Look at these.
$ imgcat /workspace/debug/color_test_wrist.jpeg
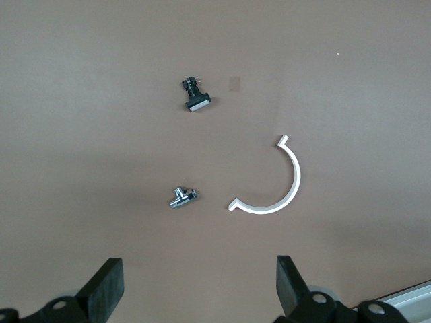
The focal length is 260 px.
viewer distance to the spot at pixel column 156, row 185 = 22.3 inches.
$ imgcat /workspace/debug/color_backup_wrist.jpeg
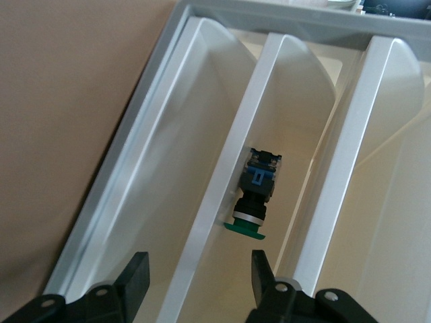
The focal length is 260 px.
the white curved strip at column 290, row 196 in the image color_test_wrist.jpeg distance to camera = 21.4 inches.
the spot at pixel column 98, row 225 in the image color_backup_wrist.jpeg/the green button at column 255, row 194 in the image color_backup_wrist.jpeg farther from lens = The green button at column 255, row 194 in the image color_backup_wrist.jpeg.
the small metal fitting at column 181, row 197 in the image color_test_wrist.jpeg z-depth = 21.6 inches.
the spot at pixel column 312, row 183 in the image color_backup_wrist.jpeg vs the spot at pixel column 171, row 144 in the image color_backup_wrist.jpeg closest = The spot at pixel column 312, row 183 in the image color_backup_wrist.jpeg.
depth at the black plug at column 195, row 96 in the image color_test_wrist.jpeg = 20.3 inches.
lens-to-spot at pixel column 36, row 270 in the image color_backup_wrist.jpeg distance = 6.6 inches.
